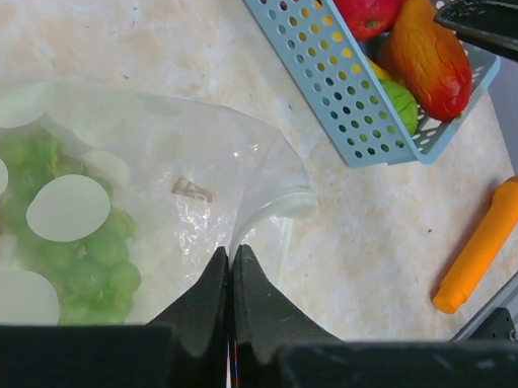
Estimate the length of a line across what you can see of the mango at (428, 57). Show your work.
True span ≈ 9.4 cm
Endpoints: (395, 23), (468, 97)
Span in pixels = √((468 − 395)² + (97 − 23)²) = 104 px
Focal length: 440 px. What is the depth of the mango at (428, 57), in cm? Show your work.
Depth = focal length × true span / span in pixels = 440 × 9.4 / 104 = 39.8 cm
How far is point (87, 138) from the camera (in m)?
0.278
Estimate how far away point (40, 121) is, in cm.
26.7
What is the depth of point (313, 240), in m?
0.400
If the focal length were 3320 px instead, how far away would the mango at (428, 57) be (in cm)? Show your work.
Depth = focal length × true span / span in pixels = 3320 × 9.4 / 104 = 300.1 cm
